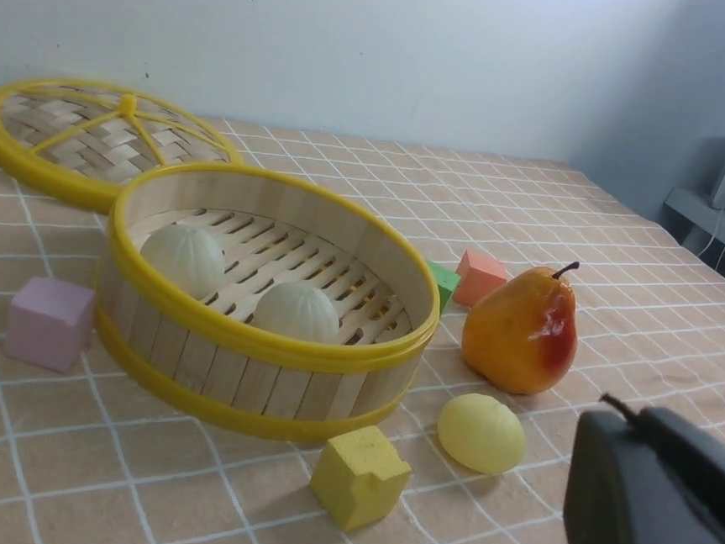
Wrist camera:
Q: Which of the spot at pixel <605, 205> and the spot at pixel <67, 399> is the camera farther from?
A: spot at pixel <605, 205>
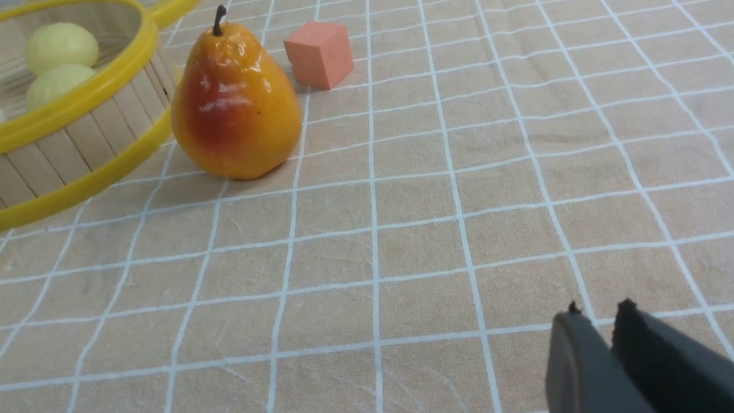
Q: Which of the spot at pixel <83, 77> and the spot at pixel <190, 113> is the camera farther from?
A: spot at pixel <83, 77>
